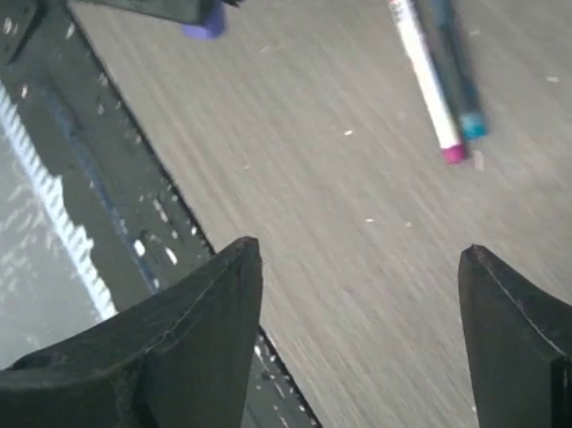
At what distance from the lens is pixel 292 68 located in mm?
340

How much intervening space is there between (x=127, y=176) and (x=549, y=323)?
0.389 metres

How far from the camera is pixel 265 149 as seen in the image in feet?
1.176

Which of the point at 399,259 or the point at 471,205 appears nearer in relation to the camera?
the point at 471,205

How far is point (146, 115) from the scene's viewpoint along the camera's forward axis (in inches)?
16.71

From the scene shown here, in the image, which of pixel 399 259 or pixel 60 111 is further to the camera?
pixel 60 111

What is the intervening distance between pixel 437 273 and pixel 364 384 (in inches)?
3.20

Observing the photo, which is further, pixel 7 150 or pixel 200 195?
pixel 7 150

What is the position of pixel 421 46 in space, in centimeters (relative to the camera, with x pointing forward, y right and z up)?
(27.9, 6.7, 8.3)

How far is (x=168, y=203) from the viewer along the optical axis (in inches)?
16.47

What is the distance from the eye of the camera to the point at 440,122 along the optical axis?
0.276 m

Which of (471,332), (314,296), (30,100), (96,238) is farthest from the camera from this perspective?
(30,100)

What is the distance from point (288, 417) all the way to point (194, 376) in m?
0.290

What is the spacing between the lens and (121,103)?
0.442m

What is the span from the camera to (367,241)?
32.0cm

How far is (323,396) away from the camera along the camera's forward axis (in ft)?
1.148

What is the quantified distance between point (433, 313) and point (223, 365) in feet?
0.675

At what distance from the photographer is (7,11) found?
0.506 m

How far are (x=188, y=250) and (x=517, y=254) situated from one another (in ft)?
0.736

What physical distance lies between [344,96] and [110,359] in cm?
26.0

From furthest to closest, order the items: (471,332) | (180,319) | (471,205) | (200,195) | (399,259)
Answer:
(200,195), (399,259), (471,205), (471,332), (180,319)

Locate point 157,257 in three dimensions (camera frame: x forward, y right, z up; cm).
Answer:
(42.9, -8.8, -3.0)

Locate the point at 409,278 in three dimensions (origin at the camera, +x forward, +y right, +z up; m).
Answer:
(0.306, 0.066, -0.034)
